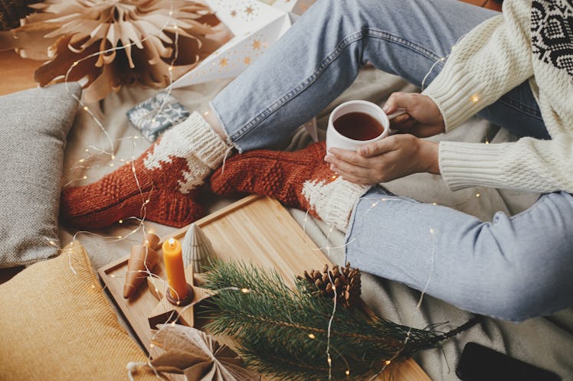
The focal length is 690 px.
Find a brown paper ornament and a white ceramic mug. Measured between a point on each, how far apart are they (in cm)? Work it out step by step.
Brown paper ornament: pixel (140, 263), depth: about 99.9 cm
White ceramic mug: pixel (356, 108), depth: about 98.7 cm
Gap across the image: about 38.3 cm
Depth gap = 99.9 - 98.7 = 1.2 cm
Total distance = sqrt(gap across the image^2 + depth gap^2) = sqrt(38.3^2 + 1.2^2) = 38.3 cm
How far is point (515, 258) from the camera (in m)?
0.908
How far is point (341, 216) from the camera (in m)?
1.061
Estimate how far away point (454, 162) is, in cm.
98.9
